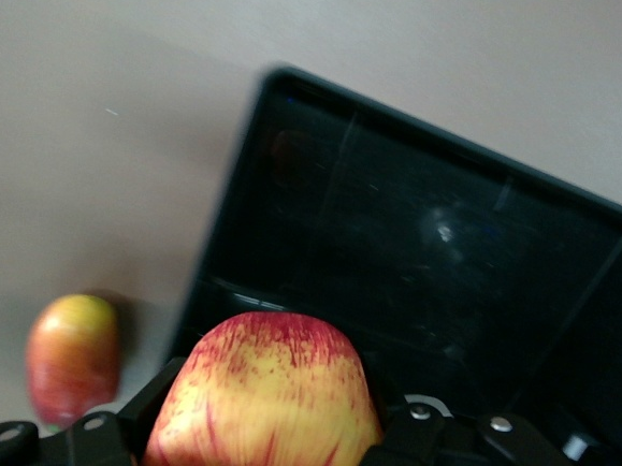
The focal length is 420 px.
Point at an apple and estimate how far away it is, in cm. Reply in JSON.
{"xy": [269, 391], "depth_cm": 10.5}
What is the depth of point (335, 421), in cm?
10.2
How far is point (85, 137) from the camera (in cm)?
29.7
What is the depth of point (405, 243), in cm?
33.1
